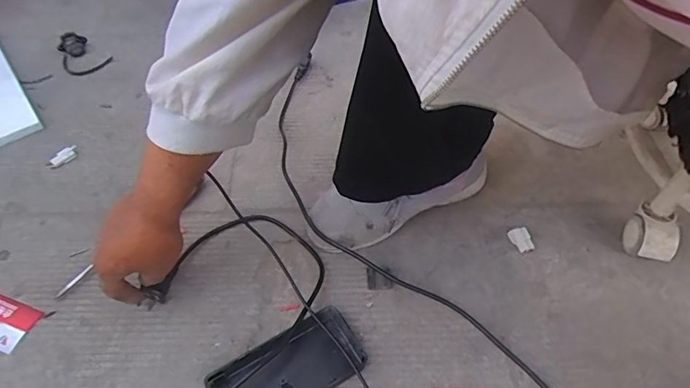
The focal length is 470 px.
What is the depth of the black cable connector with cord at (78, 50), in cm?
77.8
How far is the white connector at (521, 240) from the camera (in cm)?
55.6
